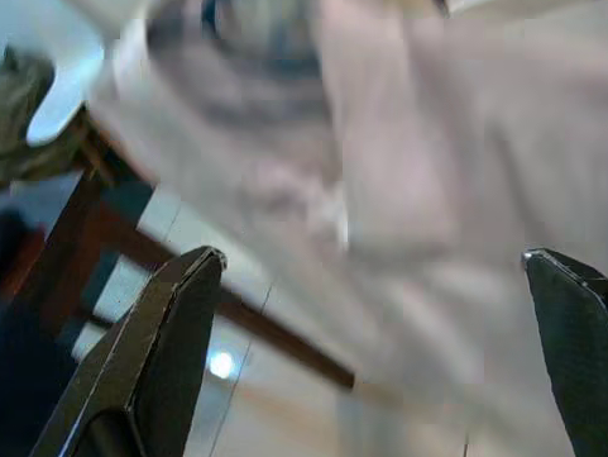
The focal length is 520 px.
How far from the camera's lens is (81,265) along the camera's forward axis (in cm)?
62.4

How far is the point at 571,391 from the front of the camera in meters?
0.091

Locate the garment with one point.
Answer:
[424, 177]

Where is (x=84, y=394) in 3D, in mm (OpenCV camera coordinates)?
(-29, 22, 70)

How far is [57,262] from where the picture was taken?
0.596 m

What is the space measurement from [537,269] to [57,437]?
0.292 feet

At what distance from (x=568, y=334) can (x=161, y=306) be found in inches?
2.79

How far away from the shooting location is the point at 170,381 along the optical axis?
8.1 cm

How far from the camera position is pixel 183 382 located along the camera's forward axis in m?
0.086

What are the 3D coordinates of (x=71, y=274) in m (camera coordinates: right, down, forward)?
(-0.268, 0.052, 0.610)

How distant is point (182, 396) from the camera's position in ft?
0.282

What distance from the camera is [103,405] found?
0.221 feet

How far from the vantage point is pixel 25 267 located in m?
0.572
